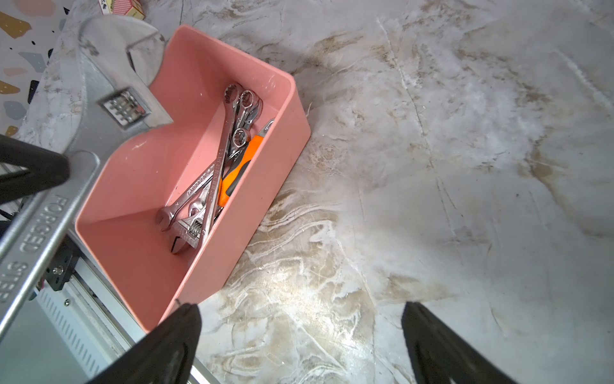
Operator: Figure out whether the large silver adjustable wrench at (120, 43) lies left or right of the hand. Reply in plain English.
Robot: For alignment with the large silver adjustable wrench at (120, 43), the direction of travel is left.
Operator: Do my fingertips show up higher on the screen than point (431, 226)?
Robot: No.
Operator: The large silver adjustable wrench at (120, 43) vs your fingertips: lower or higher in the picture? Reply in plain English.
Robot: In the picture, the large silver adjustable wrench at (120, 43) appears higher than the fingertips.
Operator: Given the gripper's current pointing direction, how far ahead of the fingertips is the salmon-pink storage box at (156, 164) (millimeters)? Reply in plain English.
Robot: The axial distance from the jaws to the salmon-pink storage box at (156, 164) is 185 millimeters.
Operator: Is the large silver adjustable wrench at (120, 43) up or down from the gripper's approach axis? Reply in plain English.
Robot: For pointing at the large silver adjustable wrench at (120, 43), the required vertical shift in the tool frame is up.
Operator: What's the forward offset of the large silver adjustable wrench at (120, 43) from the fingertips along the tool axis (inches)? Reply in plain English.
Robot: Counting only the direction the gripper points, the large silver adjustable wrench at (120, 43) is ahead of the jaw tips by 4.2 inches.
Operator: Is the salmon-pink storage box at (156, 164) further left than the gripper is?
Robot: Yes
